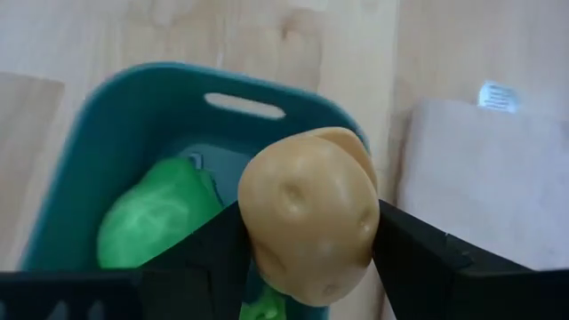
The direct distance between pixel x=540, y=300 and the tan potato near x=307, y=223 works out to 4.7 cm.
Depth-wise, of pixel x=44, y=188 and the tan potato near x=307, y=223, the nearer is the tan potato near x=307, y=223.
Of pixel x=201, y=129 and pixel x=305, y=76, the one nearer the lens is pixel x=201, y=129.
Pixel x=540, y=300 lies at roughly 4.1 cm from the camera.
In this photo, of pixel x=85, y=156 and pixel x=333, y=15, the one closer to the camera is pixel x=85, y=156.
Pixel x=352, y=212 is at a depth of 7.6 cm.
